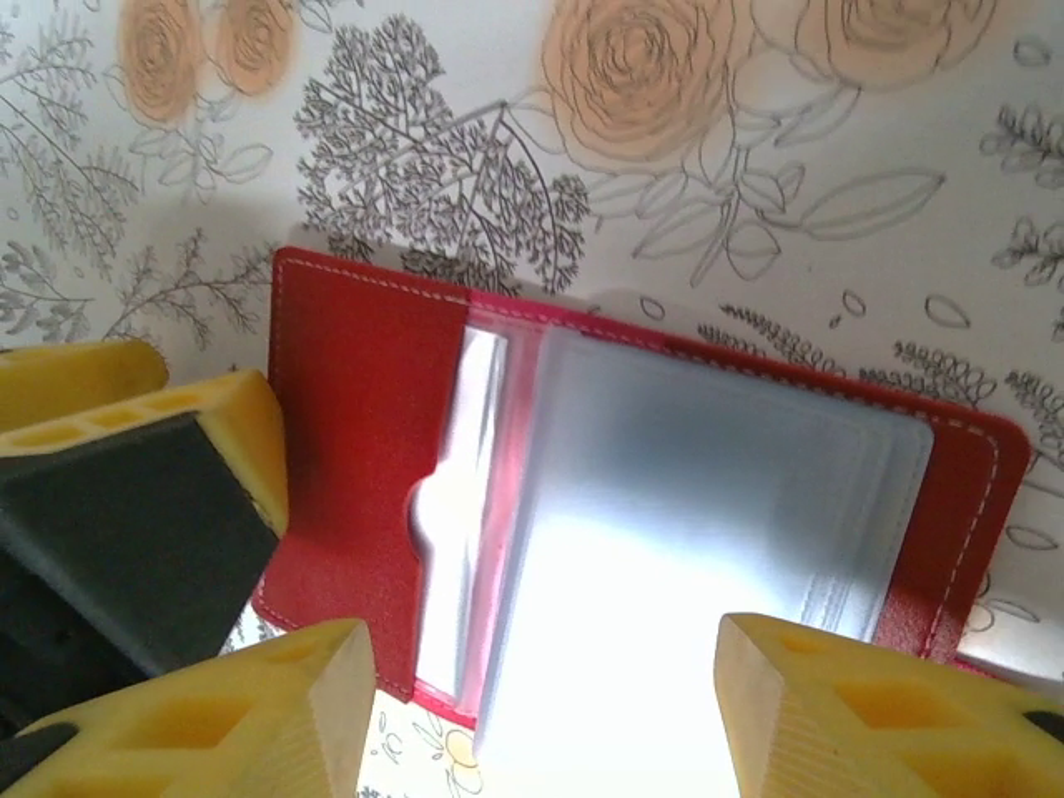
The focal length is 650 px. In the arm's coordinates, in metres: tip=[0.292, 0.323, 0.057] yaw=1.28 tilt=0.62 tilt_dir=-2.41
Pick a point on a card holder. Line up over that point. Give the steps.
Card holder: at (921, 474)
Going straight down, the gripper lands at: (654, 550)
Gap right in the picture ≈ 0.046 m
Gap up in the picture ≈ 0.021 m
Picture right, in the arm's axes = (cos(yaw), sin(yaw)) = (cos(1.28), sin(1.28)) = (0.287, 0.958)
Picture up, in the arm's axes = (-sin(yaw), cos(yaw)) = (-0.958, 0.287)
Move = gap right · picture right + gap up · picture up = 0.046 · (0.287, 0.958) + 0.021 · (-0.958, 0.287) = (-0.007, 0.050) m
New position = tip + move = (0.292, 0.323) + (-0.007, 0.050) = (0.285, 0.373) m
Length of the move = √((-0.007)² + 0.050²) = 0.050 m
Lined up before the move (within 0.02 m)? 0.050 ≥ 0.02, so no
